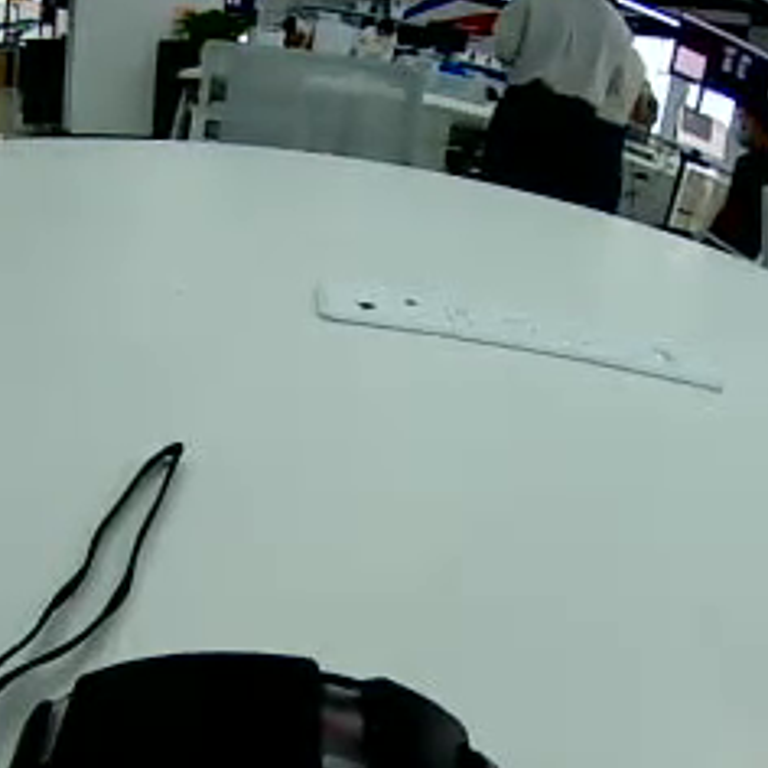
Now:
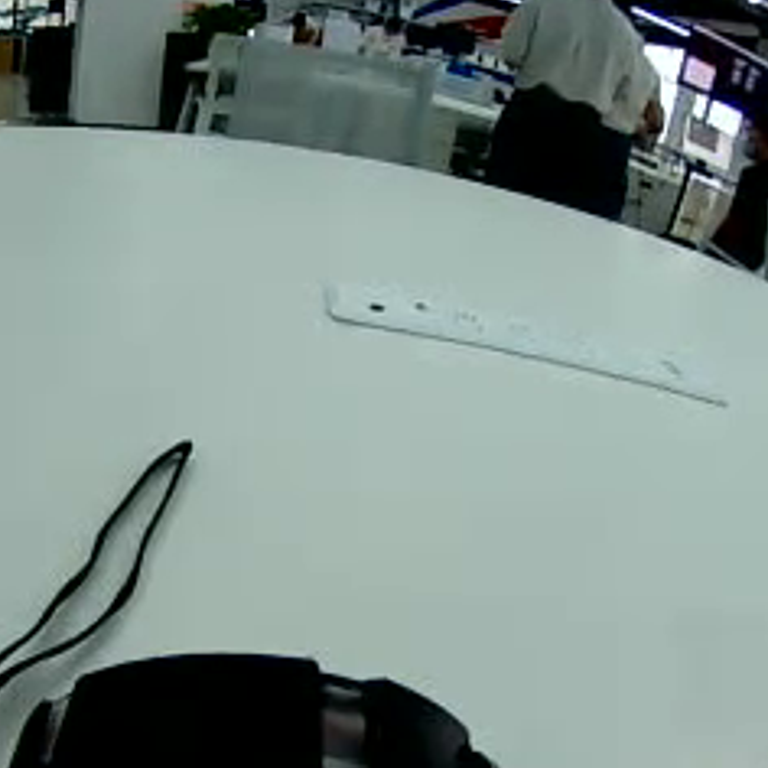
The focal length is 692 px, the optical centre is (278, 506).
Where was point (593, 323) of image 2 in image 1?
[590, 315]
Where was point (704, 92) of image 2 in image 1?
[696, 81]
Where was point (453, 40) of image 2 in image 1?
[445, 39]
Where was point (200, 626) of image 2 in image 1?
[197, 624]
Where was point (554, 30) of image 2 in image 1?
[546, 26]
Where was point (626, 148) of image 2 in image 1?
[620, 140]
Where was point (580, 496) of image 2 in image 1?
[579, 486]
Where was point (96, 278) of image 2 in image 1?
[90, 285]
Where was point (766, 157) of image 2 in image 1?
[760, 144]
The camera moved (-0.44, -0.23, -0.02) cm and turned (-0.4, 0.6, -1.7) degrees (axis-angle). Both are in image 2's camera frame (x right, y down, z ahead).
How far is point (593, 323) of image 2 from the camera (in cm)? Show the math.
In image 1: (590, 315)
Lens distortion: too large to triangulate
Estimated depth ~ 49.1 cm
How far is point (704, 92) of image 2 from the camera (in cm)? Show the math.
In image 1: (696, 81)
Lens distortion: too large to triangulate
Estimated depth ~ 258.9 cm
